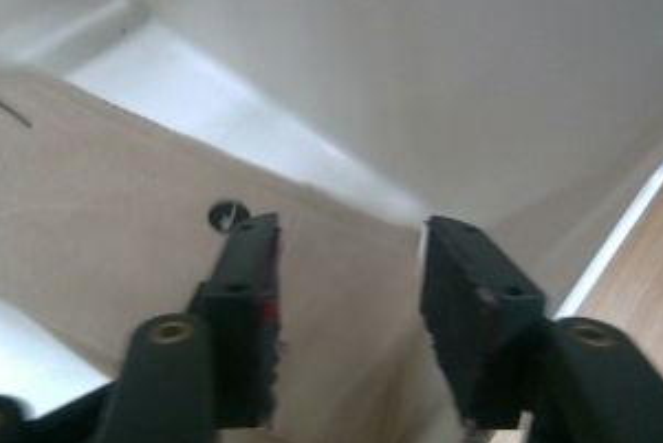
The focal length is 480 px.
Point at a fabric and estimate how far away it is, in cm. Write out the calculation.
Pixel: (18, 184)
Opposite edges: (81, 350), (173, 133)
Span in pixels = sqrt((173 - 81)^2 + (350 - 133)^2) = 236 px
Real span ≈ 9.7 cm
Depth = focal length * real span / span in pixels = 480 * 9.7 / 236 = 19.7 cm
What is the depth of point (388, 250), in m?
0.20
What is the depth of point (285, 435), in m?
0.16
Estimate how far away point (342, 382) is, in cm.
17.1
